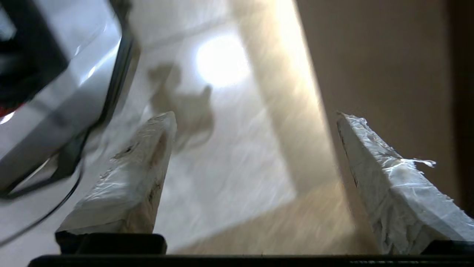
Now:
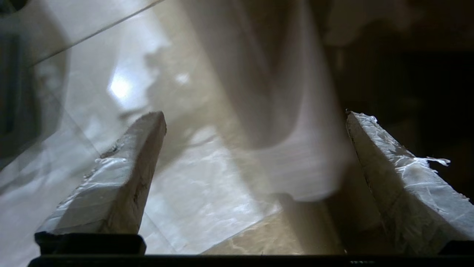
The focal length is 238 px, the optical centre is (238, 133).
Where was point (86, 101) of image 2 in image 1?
[146, 93]
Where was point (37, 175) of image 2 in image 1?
[99, 148]
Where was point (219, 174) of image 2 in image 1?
[238, 163]
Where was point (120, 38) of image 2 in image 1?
[179, 49]
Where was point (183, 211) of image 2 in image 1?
[206, 191]
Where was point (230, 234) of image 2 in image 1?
[241, 217]
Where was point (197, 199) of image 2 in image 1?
[218, 182]
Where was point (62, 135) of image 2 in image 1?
[124, 118]
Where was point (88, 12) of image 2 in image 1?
[160, 29]
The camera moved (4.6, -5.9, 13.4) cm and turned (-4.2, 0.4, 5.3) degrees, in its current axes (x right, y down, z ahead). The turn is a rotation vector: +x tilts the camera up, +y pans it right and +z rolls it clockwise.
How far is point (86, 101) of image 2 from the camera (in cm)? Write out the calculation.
In image 1: (146, 93)
Lens distortion: small
With the camera's turn undone = (146, 93) rotated by (4.2, -0.4, -5.3) degrees = (139, 84)
Parallax in x = 139 - 86 = 53 px
Pixels from centre = 139 - 238 = -99 px
Depth = (focal length * move right - pixels from centre * move ahead) / parallax = (238 * 4.6 - (-99) * 13.4) / 53 = (1094.8 - (-1326.6)) / 53 = 2421.4 / 53 = 45.7 cm
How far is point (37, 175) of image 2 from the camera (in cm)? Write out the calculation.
In image 1: (99, 148)
Lens distortion: small
With the camera's turn undone = (99, 148) rotated by (4.2, -0.4, -5.3) degrees = (98, 143)
Parallax in x = 98 - 37 = 61 px
Pixels from centre = 98 - 238 = -140 px
Depth = (focal length * move right - pixels from centre * move ahead) / parallax = (238 * 4.6 - (-140) * 13.4) / 61 = (1094.8 - (-1876)) / 61 = 2970.8 / 61 = 48.7 cm
